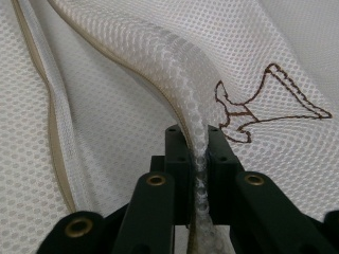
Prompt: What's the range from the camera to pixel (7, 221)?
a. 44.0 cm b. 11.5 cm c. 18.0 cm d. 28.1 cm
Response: b

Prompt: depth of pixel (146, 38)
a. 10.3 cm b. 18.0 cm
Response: a

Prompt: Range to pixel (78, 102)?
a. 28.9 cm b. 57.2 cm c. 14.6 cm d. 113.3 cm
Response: c

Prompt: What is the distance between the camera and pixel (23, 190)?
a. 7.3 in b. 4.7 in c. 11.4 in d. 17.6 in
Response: b

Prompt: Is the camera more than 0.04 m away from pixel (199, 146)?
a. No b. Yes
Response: b

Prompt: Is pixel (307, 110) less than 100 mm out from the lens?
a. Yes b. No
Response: b

